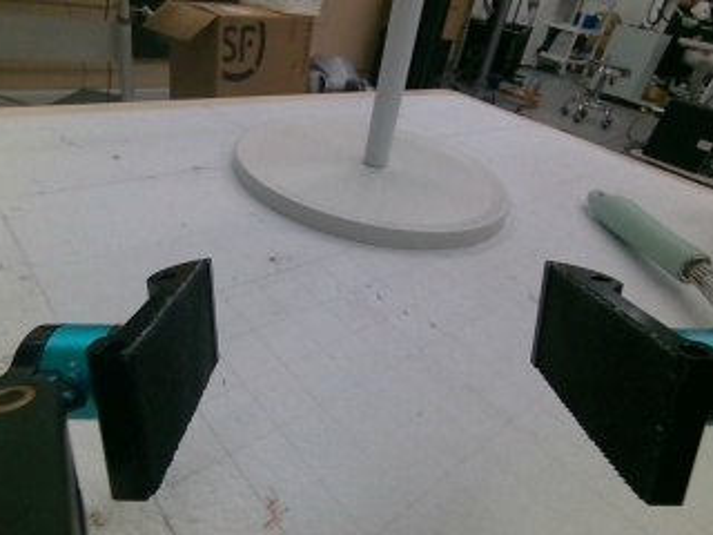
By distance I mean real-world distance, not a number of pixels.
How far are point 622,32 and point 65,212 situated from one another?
5.010m

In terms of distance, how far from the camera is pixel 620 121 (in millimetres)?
3699

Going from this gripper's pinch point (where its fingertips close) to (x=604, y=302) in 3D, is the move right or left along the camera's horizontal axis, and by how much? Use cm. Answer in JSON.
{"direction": "right", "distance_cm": 4.0}

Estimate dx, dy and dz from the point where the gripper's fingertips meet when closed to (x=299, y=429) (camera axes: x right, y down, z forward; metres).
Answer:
(-0.024, 0.050, 0.058)

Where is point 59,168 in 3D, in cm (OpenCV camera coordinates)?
(-18.7, -6.2, 29.2)

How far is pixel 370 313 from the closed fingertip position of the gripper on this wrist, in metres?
0.124

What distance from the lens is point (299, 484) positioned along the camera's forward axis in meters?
0.154

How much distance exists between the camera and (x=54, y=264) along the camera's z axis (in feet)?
0.713

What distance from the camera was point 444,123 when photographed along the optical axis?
550mm

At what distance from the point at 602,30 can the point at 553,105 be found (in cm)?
123.5

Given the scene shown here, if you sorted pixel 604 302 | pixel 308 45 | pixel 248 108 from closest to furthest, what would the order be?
pixel 604 302
pixel 248 108
pixel 308 45

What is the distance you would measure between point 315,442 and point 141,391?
11.2cm

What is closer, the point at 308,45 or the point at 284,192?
the point at 284,192

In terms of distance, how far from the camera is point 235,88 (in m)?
1.796

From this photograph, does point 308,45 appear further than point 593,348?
Yes

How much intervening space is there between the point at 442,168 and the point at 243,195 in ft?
0.554

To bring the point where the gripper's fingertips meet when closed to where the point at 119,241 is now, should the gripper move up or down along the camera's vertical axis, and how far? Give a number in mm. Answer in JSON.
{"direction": "up", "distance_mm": 21}

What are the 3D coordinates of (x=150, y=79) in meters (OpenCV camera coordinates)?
(-1.087, -0.992, 2.480)

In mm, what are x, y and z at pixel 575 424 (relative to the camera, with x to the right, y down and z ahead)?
(90, 65, 203)

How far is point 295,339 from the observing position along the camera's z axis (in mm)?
210

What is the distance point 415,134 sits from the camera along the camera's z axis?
459 millimetres

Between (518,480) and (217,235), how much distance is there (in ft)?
0.619

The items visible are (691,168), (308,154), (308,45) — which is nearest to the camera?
(308,154)

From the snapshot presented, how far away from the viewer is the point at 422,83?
3224 mm

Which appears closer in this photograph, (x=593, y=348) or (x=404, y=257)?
(x=593, y=348)

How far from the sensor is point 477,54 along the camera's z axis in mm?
3585

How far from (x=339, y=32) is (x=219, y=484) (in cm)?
330.7
